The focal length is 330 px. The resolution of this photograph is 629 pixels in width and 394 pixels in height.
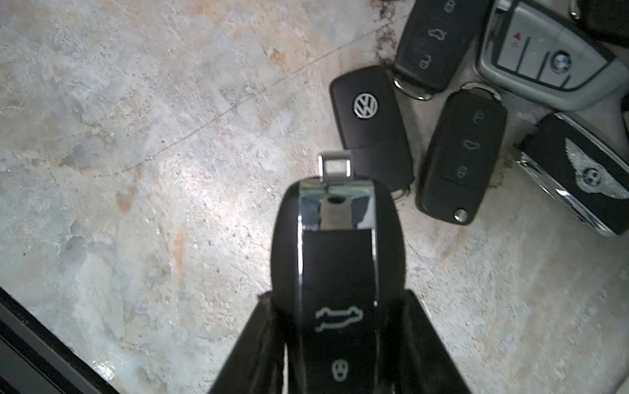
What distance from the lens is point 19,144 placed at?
0.207 m

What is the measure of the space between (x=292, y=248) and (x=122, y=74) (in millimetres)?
177

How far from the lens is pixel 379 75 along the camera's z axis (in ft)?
0.563

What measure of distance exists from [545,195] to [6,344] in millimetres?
333

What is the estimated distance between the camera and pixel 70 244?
21.0 centimetres

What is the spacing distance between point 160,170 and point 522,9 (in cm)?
22.2

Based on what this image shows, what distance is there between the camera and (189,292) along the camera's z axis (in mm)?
207

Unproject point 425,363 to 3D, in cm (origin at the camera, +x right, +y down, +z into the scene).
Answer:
(2.3, 3.1, 7.0)

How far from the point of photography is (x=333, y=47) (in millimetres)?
187

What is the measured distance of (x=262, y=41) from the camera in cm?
19.0

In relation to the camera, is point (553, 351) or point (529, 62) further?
point (553, 351)

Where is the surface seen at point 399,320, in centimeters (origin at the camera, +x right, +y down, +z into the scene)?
(2.1, 2.8, 8.4)

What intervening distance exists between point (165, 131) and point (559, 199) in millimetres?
230

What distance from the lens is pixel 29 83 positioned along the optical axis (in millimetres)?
203

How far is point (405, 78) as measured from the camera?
0.572 ft

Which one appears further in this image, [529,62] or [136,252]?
[136,252]

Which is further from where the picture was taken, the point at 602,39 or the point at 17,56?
the point at 17,56

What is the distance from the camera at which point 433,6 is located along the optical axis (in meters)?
0.167

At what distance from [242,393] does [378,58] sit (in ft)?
0.558

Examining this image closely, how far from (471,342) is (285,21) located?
0.206 m

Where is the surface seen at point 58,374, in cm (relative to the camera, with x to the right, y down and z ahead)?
(-15.4, 9.8, 21.9)

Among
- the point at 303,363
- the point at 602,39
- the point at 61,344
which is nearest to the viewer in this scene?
the point at 303,363

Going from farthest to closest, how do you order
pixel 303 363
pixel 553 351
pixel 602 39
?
pixel 553 351
pixel 602 39
pixel 303 363
